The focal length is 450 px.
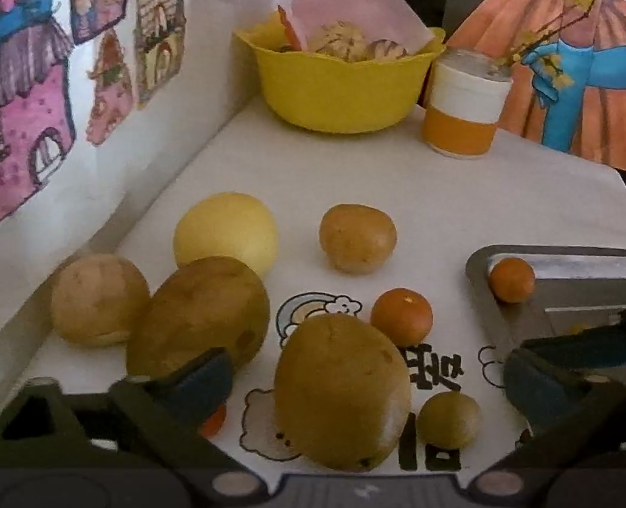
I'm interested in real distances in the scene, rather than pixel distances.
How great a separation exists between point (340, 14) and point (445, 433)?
0.38 metres

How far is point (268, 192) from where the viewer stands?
35.0cm

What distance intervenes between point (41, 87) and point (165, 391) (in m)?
0.14

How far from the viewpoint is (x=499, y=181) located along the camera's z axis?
41.7cm

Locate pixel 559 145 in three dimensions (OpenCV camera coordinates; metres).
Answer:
(0.472, -0.210, 0.760)

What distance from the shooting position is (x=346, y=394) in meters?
0.16

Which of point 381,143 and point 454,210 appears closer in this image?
point 454,210

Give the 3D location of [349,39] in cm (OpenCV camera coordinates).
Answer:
(2.9, -18.8, 36.3)

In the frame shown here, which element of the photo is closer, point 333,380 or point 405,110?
point 333,380

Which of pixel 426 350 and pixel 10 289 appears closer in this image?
pixel 10 289

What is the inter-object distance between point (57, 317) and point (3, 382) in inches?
1.88

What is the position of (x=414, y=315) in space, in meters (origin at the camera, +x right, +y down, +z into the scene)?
(0.052, 0.032, 0.227)

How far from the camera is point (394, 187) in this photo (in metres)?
0.38

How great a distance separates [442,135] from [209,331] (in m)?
0.35

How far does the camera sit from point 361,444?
0.15m

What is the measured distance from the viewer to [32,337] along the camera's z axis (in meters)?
0.20

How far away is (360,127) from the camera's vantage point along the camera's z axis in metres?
0.43

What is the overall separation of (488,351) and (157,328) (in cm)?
17.5

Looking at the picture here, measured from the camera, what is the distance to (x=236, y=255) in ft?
0.74

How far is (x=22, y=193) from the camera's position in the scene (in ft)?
0.55

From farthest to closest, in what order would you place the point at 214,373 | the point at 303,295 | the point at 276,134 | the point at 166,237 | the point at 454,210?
the point at 276,134 → the point at 454,210 → the point at 166,237 → the point at 303,295 → the point at 214,373

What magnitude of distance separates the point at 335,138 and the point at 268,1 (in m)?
0.21

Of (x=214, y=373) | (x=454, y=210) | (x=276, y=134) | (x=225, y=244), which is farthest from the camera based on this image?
(x=276, y=134)
